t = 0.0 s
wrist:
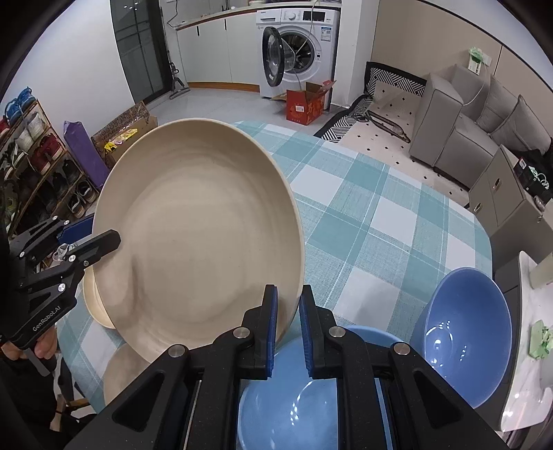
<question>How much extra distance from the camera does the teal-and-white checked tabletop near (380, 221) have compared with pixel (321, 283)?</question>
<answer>Something like 4.9 cm.</answer>
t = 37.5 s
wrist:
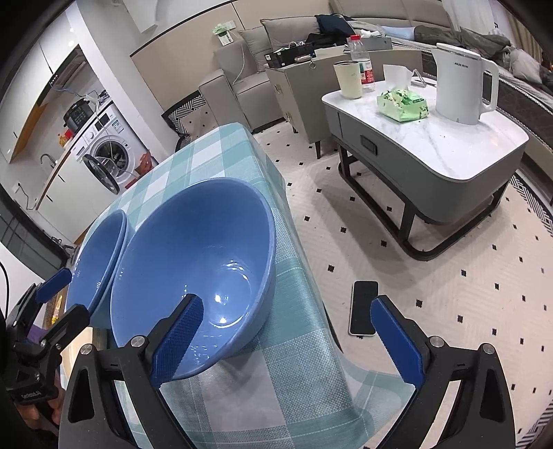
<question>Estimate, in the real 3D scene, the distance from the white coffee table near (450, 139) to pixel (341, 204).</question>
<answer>49.6 cm</answer>
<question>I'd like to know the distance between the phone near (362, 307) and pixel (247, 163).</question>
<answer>About 48.8 cm.</answer>
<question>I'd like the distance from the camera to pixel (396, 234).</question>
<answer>Close to 63.1 cm.</answer>
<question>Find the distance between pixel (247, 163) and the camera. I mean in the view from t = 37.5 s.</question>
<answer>The camera is 33.6 cm from pixel (247, 163).</answer>
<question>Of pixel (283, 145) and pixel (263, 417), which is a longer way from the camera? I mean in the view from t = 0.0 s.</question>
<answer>Pixel (283, 145).</answer>
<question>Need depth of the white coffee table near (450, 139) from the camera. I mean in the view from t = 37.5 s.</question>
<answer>Its depth is about 35.1 cm.</answer>
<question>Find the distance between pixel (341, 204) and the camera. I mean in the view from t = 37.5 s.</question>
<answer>It's roughly 80.0 cm from the lens.</answer>
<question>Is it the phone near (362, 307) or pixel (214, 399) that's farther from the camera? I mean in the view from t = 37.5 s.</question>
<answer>Looks like the phone near (362, 307).</answer>
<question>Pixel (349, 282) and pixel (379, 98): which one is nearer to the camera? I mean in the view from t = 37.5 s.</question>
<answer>It's pixel (379, 98).</answer>
